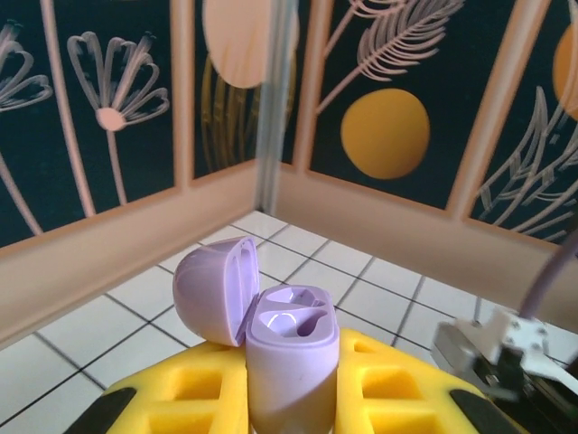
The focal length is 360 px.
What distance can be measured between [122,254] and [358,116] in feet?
1.694

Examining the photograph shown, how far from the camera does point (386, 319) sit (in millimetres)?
560

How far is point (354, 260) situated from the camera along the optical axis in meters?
0.705

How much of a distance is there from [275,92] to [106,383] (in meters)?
0.626

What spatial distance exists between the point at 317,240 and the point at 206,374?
2.274ft

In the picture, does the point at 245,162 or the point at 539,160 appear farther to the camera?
the point at 245,162

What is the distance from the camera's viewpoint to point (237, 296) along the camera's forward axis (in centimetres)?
7.8

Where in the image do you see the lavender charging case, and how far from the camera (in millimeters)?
(291, 362), 66 millimeters

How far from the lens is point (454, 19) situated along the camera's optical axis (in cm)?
58.8

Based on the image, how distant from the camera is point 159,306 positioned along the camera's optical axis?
529 mm

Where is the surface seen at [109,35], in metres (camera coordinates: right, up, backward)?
(-0.229, 0.236, -0.456)

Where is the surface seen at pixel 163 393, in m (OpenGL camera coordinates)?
(-0.022, -0.031, -0.063)

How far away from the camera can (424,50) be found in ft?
2.054

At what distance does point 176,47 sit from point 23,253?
36.5 centimetres

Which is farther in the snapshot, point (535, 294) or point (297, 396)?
point (535, 294)

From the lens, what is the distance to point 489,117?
610 mm

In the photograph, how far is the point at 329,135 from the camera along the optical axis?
0.775 meters

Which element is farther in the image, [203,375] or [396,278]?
[396,278]
